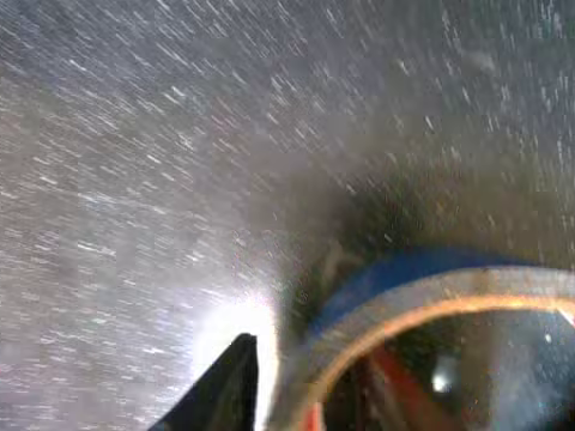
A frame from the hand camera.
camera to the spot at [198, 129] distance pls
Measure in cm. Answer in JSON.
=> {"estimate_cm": 13.6}
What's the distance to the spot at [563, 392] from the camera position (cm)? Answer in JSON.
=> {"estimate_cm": 10.8}
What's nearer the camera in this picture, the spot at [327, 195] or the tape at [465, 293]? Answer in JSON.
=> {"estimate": "tape at [465, 293]"}
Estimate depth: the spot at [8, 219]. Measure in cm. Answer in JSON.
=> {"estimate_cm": 15.0}
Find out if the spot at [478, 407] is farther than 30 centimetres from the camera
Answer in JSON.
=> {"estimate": false}
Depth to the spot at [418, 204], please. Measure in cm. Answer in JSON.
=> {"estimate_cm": 11.7}
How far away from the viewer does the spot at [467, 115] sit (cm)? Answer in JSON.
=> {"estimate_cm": 11.4}
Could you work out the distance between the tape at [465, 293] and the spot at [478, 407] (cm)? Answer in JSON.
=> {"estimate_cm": 6.1}
